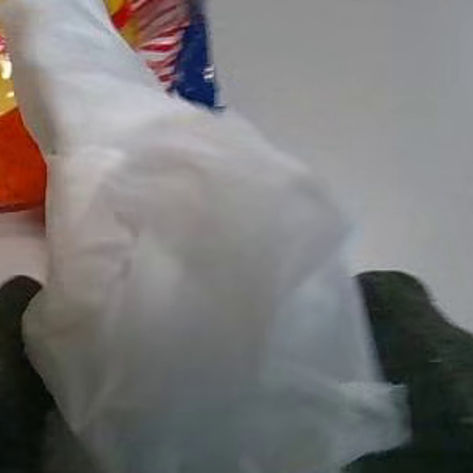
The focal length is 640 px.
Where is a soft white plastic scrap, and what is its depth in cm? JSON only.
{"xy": [180, 355], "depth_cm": 6.7}
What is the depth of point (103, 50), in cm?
10.6
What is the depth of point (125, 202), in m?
0.073
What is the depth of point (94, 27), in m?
0.111
